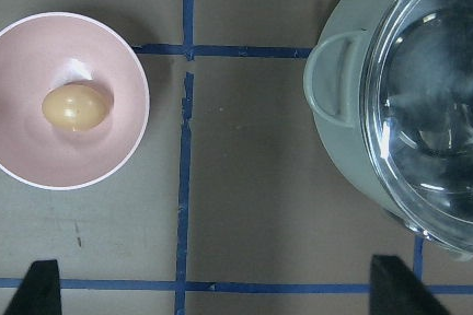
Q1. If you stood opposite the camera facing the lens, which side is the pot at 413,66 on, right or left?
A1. Left.

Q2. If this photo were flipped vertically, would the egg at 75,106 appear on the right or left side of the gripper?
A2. Left.

